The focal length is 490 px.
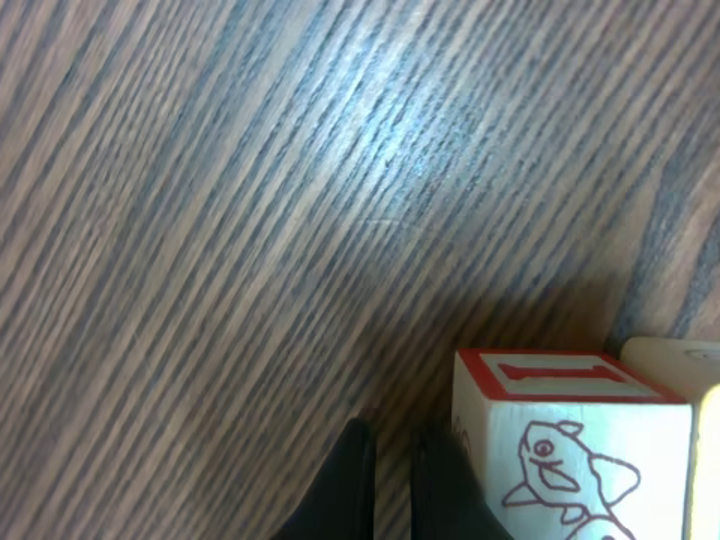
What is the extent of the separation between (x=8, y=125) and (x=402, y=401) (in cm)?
10.5

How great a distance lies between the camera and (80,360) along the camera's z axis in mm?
112

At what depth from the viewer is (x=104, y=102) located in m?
0.11

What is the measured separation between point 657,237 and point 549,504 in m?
0.06

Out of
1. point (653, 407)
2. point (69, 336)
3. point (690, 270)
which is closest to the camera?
point (653, 407)

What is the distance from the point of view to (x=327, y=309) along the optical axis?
4.02 inches

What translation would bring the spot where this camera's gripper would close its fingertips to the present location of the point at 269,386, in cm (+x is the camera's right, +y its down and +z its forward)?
(-2.4, -0.9, 1.0)

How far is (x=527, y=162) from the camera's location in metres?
0.09

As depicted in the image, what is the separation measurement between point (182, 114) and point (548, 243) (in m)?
0.08

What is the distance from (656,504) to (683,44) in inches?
3.19

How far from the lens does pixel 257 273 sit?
0.341 feet

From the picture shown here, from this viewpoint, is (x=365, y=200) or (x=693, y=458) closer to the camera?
(x=693, y=458)

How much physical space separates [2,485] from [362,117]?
11.8 cm

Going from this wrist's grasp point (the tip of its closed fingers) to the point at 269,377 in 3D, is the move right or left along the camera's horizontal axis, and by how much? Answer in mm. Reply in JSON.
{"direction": "left", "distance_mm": 24}

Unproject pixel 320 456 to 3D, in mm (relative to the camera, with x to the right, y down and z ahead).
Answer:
(-8, 40, 105)

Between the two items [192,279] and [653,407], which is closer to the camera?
[653,407]

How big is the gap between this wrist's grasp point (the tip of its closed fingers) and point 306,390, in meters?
0.02

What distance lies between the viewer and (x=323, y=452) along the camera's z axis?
10.5 centimetres

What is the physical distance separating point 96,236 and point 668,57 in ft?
0.40

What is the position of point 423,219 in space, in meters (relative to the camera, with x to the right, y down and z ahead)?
(0.013, -0.010, 0.098)

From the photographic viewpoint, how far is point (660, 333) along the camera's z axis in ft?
0.30

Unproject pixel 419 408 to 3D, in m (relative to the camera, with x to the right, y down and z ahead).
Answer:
(0.012, 0.029, 0.100)

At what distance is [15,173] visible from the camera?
0.11m

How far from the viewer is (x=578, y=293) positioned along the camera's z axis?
0.308 ft

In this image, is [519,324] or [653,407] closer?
[653,407]

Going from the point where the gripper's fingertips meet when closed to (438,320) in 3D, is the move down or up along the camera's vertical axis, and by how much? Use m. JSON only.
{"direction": "up", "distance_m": 0.024}

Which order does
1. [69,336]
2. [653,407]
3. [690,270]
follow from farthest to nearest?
[69,336], [690,270], [653,407]
